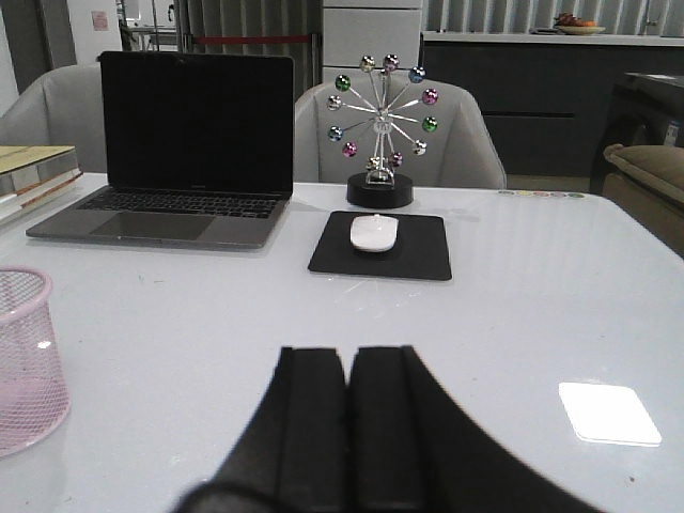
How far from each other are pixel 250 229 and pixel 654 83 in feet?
5.51

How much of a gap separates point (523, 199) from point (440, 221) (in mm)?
183

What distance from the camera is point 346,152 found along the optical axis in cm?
81.4

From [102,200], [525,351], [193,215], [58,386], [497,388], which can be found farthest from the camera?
[102,200]

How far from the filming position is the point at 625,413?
15.15 inches

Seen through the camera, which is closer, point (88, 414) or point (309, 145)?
point (88, 414)

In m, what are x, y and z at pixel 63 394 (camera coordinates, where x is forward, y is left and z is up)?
(0.369, 0.191, -0.105)

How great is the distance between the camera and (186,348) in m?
0.45

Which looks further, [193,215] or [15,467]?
[193,215]

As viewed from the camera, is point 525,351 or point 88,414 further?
point 525,351

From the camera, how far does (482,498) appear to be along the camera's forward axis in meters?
0.07

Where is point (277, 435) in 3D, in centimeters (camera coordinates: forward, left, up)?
(8.5, 1.0, -3.1)

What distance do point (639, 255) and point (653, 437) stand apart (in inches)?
13.26

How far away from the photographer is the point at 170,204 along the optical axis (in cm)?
76.4

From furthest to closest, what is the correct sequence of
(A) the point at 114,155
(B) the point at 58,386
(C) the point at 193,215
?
(A) the point at 114,155, (C) the point at 193,215, (B) the point at 58,386

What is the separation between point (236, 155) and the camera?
813 millimetres

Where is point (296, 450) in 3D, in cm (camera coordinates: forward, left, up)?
(8.1, 0.6, -3.2)

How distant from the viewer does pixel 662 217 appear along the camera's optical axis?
1.29 metres

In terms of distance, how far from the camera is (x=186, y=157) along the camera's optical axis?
32.36 inches

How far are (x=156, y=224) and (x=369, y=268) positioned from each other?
293 millimetres

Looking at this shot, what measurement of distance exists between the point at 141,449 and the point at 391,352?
0.30 m

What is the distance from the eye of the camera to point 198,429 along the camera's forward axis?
1.201 feet

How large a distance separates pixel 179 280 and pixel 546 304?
1.258ft
